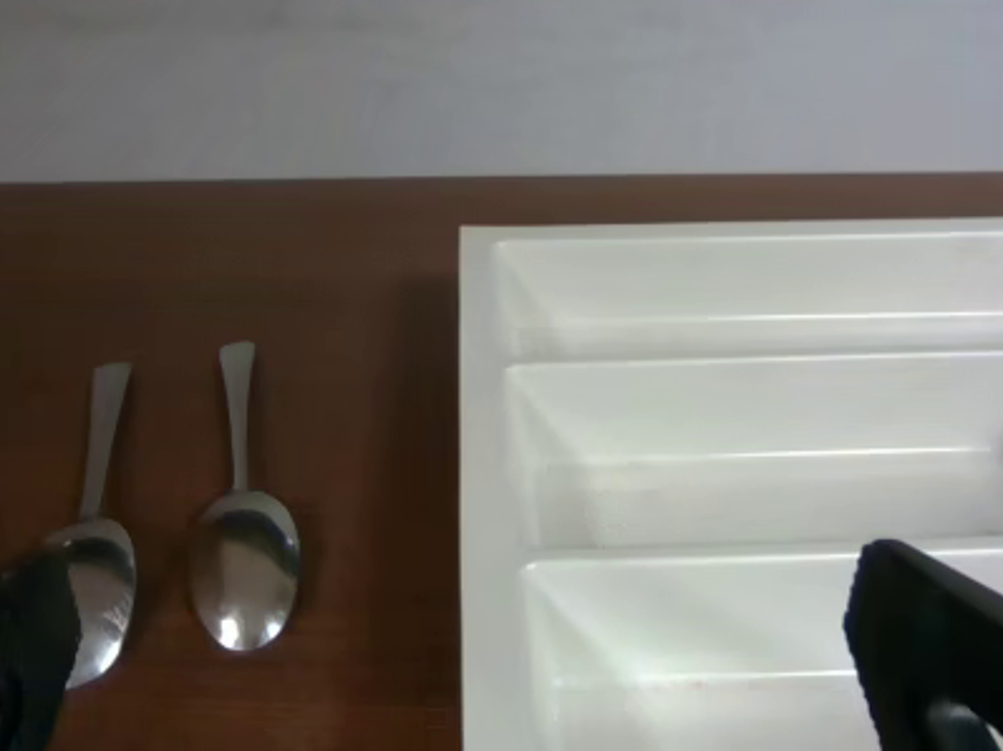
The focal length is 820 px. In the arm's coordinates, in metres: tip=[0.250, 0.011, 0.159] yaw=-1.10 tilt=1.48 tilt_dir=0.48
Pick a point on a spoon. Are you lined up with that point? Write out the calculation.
Spoon: at (245, 540)
Going straight down, the gripper lands: below the picture
Error right in the picture ≈ -0.086 m
Error up in the picture ≈ 0.148 m
Picture right, in the arm's axes = (cos(yaw), sin(yaw)) = (cos(-1.10), sin(-1.10)) = (0.454, -0.891)
Picture up, in the arm's axes = (-sin(yaw), cos(yaw)) = (0.891, 0.454)
Move = error right * picture right + error up * picture up = -0.086 * (0.454, -0.891) + 0.148 * (0.891, 0.454) = (0.093, 0.144) m
Target = tip + move = (0.250, 0.011) + (0.093, 0.144) = (0.343, 0.155) m
Length of the move = sqrt(0.093^2 + 0.144^2) = 0.171 m
Lined up (within 0.02 m)? 0.171 >= 0.02, so no
